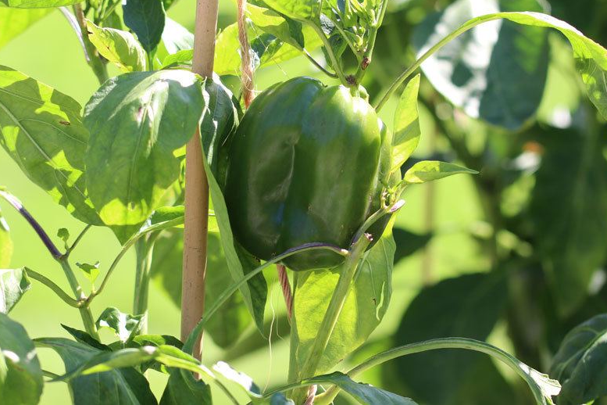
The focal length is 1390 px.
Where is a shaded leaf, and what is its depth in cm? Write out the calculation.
Position in the image: (353, 309)
Edges: (292, 363), (395, 245)
Size in pixels = sqrt((395 - 292)**2 + (363 - 245)**2) = 157 px
True size ~ 7.8 cm
Depth = focal length * true size / size in pixels = 1390 * 7.8 / 157 = 69.1 cm
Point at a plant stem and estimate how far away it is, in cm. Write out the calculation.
Position in the image: (142, 278)
Edges: (140, 334), (144, 236)
Size in pixels = sqrt((144 - 140)**2 + (334 - 236)**2) = 98 px
True size ~ 5.2 cm
Depth = focal length * true size / size in pixels = 1390 * 5.2 / 98 = 73.8 cm
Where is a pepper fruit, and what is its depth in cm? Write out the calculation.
Position in the image: (305, 171)
Edges: (268, 259), (335, 87)
Size in pixels = sqrt((335 - 268)**2 + (259 - 87)**2) = 185 px
True size ~ 8.8 cm
Depth = focal length * true size / size in pixels = 1390 * 8.8 / 185 = 66.1 cm
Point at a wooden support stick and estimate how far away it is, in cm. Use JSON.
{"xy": [193, 148], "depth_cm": 67.5}
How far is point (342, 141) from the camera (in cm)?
65.0
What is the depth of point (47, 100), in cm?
69.9
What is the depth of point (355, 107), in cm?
65.6
